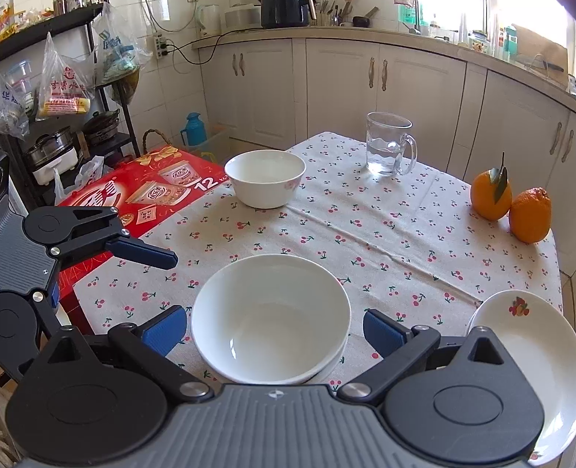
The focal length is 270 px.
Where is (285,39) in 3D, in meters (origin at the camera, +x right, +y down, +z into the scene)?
(-0.003, -1.000, 1.160)

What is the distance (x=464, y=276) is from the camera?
292 millimetres

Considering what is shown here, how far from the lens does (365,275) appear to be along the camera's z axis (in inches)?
11.75

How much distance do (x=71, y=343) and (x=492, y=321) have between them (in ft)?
1.066

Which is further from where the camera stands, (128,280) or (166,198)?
(166,198)

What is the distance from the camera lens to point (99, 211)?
0.190m

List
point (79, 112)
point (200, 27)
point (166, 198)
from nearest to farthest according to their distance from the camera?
1. point (166, 198)
2. point (79, 112)
3. point (200, 27)

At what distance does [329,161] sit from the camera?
50.5 cm

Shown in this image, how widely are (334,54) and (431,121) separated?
20.96 inches

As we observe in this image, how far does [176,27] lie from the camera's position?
1.290 meters

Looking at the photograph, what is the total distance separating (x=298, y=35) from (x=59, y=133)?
1200 mm

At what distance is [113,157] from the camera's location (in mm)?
1279

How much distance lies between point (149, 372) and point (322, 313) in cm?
15.5

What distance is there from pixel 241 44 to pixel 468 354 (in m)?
1.725

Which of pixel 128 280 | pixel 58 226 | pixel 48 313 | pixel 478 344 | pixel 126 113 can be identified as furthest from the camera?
pixel 126 113

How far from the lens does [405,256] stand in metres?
0.320

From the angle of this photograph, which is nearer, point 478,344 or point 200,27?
point 478,344

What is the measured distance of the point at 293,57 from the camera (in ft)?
3.941

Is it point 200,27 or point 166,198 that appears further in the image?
point 200,27

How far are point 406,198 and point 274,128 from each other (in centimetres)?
132.0

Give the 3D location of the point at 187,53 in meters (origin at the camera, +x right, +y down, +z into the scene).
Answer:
(-0.645, -1.212, 1.456)

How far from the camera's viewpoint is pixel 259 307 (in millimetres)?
222

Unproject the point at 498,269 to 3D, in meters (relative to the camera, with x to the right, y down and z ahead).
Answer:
(0.292, 0.044, 0.297)
